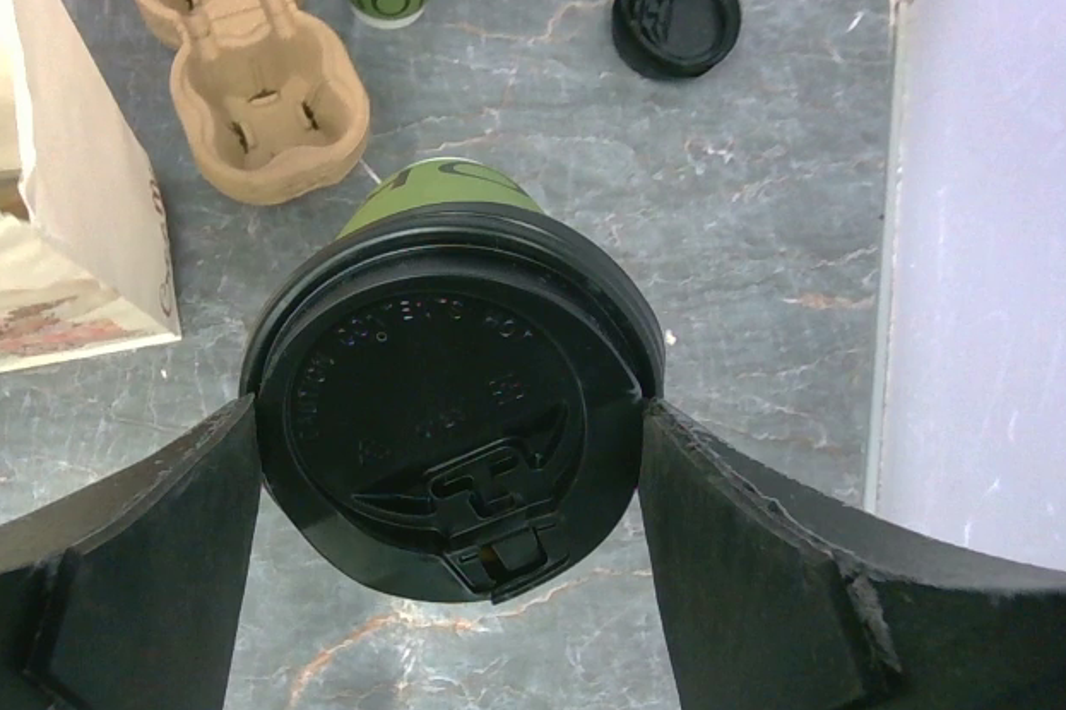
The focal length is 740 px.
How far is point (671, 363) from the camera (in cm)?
50.4
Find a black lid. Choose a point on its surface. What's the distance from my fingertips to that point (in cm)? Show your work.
Where the fingertips would meet: pixel (450, 414), depth ≈ 15.0 cm
Black lid: pixel (676, 2), depth ≈ 54.0 cm
Forward = object depth - fingertip depth = 54.0 - 15.0 = 39.0 cm
Right of the fingertips ≈ 16.2 cm
Down from the fingertips ≈ -25.8 cm
Distance = sqrt(forward^2 + right^2 + down^2) = sqrt(39.0^2 + 16.2^2 + (-25.8)^2) = 49.5 cm
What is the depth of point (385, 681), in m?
0.436
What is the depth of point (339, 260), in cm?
13.6
